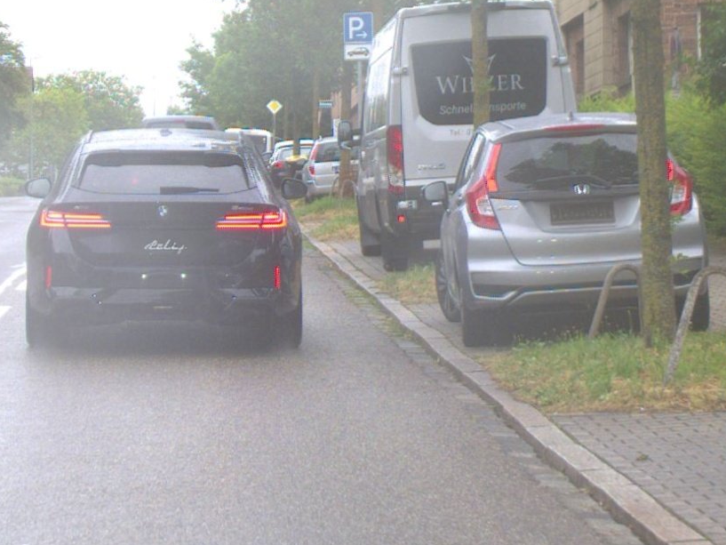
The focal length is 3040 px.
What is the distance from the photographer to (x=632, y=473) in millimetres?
13350

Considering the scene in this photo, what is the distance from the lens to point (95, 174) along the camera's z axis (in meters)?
19.7

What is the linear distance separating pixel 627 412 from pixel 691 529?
4322mm

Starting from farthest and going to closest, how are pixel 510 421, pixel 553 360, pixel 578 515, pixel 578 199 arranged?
1. pixel 578 199
2. pixel 553 360
3. pixel 510 421
4. pixel 578 515

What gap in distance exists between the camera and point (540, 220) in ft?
66.1

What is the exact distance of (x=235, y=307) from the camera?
775 inches

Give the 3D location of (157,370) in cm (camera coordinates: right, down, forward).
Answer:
(-130, 61, 1924)

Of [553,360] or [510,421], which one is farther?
[553,360]

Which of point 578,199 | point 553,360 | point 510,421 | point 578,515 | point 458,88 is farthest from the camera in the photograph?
point 458,88

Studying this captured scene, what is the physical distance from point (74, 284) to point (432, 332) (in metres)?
3.69

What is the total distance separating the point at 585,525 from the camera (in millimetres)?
11861

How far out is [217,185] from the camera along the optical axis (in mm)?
19749

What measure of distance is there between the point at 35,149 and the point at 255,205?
1.48m

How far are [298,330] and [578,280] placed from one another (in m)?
1.88

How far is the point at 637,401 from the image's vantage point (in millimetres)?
15891

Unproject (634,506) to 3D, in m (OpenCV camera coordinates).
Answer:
(1.09, 0.94, 12.42)

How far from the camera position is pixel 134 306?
19.6 metres

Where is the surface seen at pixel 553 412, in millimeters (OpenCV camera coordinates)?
(1004, 728, 16202)

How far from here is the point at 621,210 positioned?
66.2ft

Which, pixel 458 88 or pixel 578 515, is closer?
pixel 578 515

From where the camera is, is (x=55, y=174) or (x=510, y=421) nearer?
(x=510, y=421)

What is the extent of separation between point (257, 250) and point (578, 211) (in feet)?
7.12

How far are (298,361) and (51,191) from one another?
345 centimetres
